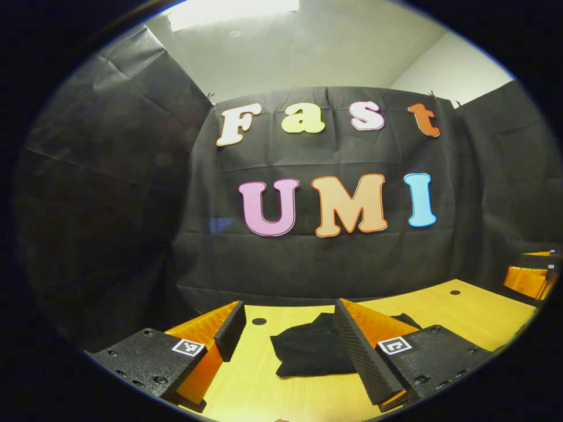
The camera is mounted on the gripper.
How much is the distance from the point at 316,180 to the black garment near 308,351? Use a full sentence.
As the crow flies, the point at 316,180 to the black garment near 308,351 is 736 mm.
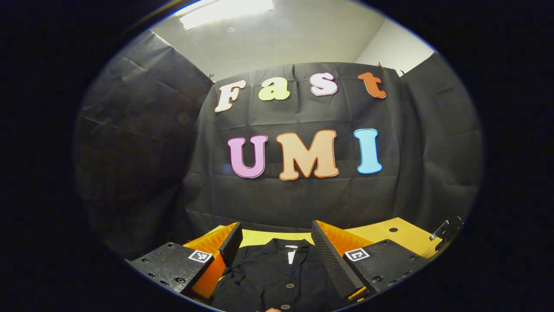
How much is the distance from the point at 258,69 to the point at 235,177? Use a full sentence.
As the crow flies, the point at 258,69 to the point at 235,177 is 1003 mm.
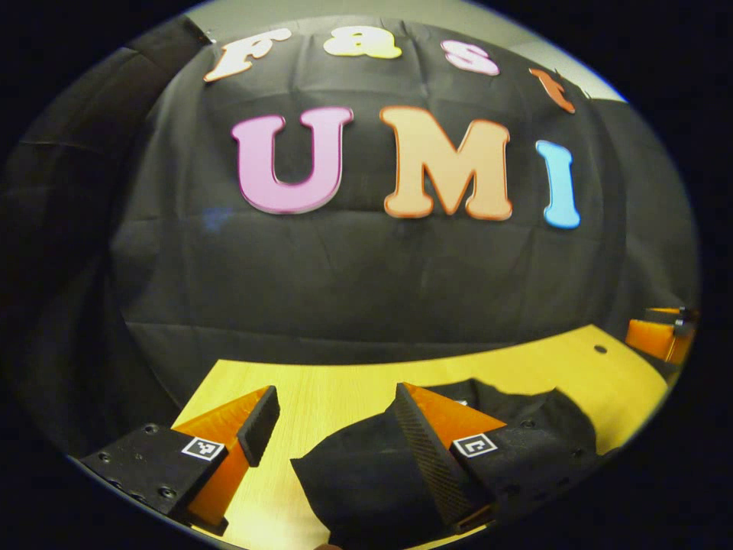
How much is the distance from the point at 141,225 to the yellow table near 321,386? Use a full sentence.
As the crow flies, the point at 141,225 to the yellow table near 321,386 is 647 mm.
